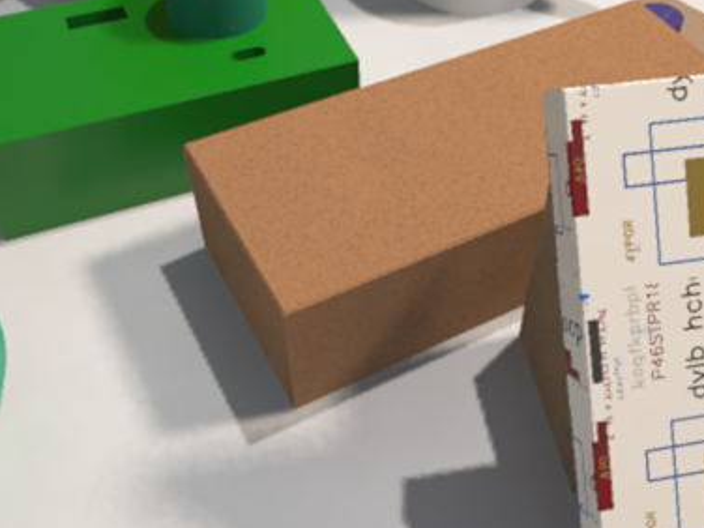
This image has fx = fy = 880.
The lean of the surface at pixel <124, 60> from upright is 90 degrees.
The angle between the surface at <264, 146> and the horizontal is 0 degrees.
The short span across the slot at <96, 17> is 8mm.
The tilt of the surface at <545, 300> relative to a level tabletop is 90 degrees.
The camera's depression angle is 49 degrees.
